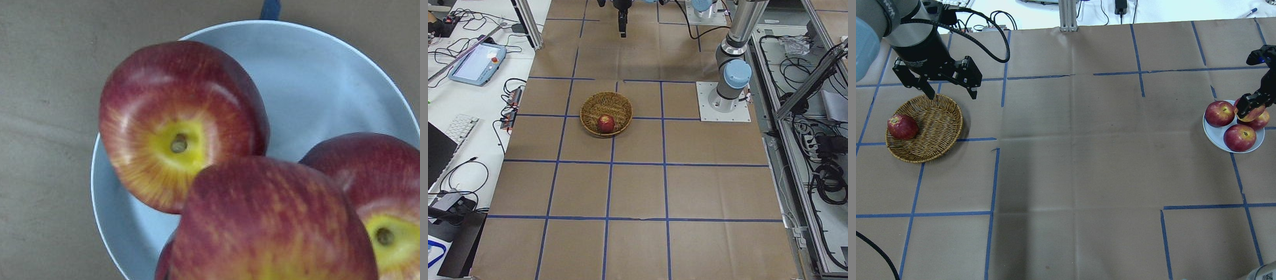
Q: Compare the plate at 329,96 and the apple at 268,263: which is nearer the fingertips?
A: apple
